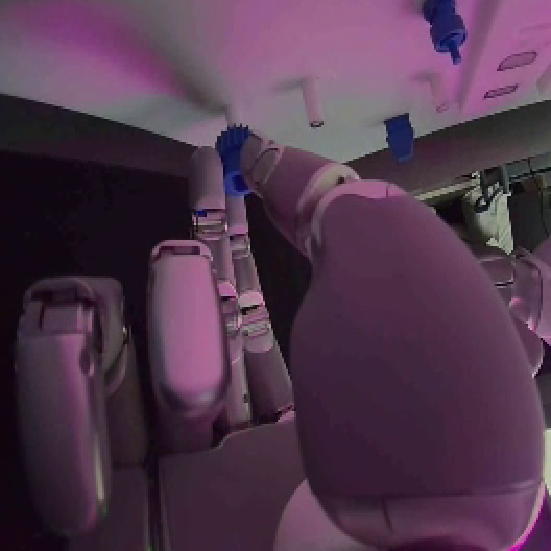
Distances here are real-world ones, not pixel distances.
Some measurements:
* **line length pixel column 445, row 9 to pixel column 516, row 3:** 1.2 inches
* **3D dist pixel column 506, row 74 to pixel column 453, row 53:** 3.0 inches
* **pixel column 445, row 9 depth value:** 2.9 inches
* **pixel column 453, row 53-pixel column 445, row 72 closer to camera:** pixel column 453, row 53
